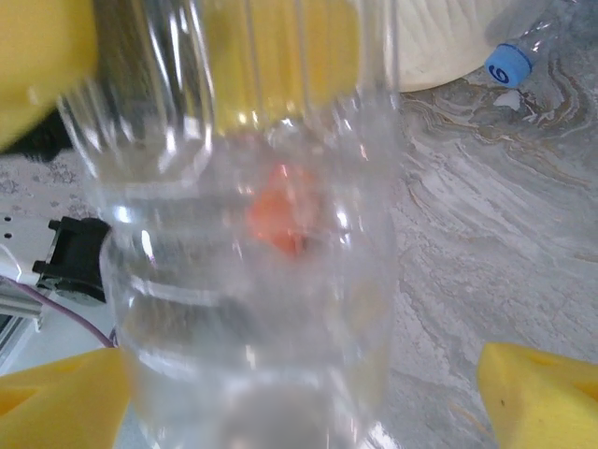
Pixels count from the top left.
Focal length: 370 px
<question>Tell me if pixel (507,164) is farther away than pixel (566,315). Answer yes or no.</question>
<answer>Yes</answer>
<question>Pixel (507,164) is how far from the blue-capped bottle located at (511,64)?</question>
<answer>7.4 cm</answer>
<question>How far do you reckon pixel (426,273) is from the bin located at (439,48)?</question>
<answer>19.2 cm</answer>
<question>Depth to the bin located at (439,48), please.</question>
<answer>30.9 cm</answer>
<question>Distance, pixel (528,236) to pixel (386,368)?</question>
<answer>14.2 cm</answer>
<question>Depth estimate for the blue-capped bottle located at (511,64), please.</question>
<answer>27.1 cm</answer>
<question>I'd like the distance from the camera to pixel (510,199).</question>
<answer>27.3 cm</answer>
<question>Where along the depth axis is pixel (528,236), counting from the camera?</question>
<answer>25.6 cm</answer>
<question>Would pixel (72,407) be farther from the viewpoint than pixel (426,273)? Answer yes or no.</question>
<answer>No</answer>
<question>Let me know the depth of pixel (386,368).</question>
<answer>27.9 cm</answer>
